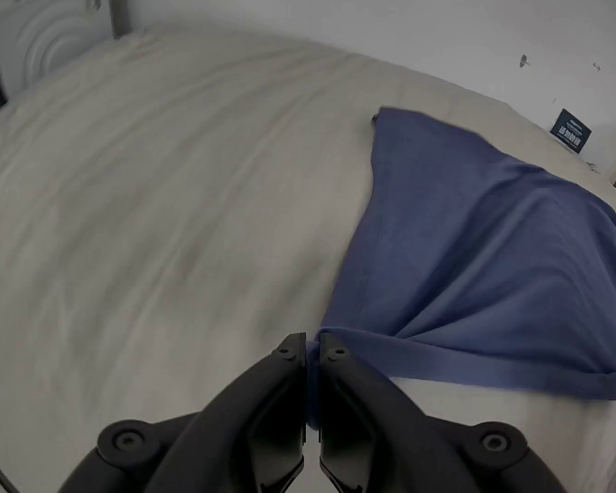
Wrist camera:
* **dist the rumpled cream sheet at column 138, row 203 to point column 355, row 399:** 22.8cm
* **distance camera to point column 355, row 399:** 6.9cm
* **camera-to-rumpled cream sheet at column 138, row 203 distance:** 20.1cm
